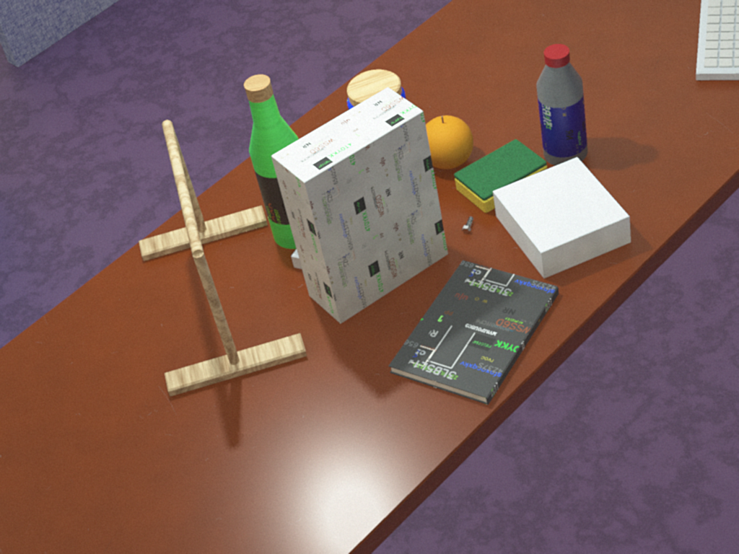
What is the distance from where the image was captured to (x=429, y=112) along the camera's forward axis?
191.4 centimetres

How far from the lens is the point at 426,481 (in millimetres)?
1482

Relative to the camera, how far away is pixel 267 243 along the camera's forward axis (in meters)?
1.78

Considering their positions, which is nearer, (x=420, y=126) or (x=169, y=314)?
(x=420, y=126)

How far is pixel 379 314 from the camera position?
1.66 meters

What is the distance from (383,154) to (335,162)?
0.209 ft

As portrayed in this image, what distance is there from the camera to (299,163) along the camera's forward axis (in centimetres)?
153.4

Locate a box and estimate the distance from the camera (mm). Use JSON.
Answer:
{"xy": [362, 203], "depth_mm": 1580}

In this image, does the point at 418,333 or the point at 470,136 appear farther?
the point at 470,136

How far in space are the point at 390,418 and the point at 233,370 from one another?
19.6 cm

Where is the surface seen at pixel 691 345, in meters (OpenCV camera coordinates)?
(0.587, 0.124, 2.629)

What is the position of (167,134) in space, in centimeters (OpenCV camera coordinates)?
(-23.3, -16.4, 166.1)

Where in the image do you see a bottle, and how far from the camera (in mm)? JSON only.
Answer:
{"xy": [561, 108], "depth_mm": 1728}

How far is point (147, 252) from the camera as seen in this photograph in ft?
5.86

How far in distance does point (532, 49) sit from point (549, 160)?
0.24m

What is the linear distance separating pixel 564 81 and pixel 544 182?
4.83 inches

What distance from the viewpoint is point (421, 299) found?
166.7 cm

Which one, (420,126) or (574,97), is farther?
(574,97)

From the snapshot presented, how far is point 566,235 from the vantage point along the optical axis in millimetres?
1642
